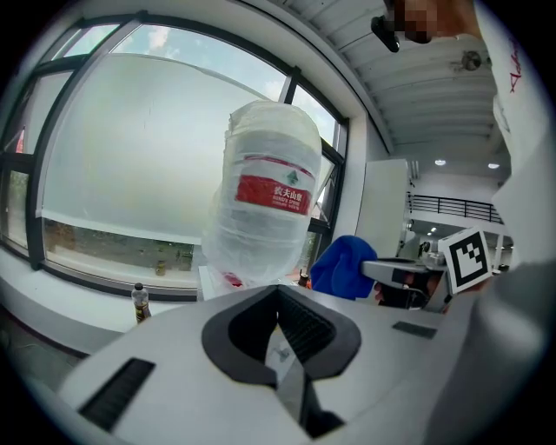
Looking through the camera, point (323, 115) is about 126.2 centimeters away.
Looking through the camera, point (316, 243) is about 151.8 centimeters away.
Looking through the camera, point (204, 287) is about 28.5 centimeters away.
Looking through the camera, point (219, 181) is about 77.6 centimeters away.
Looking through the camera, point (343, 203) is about 134.2 centimeters away.
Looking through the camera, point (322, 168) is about 137.1 centimeters away.
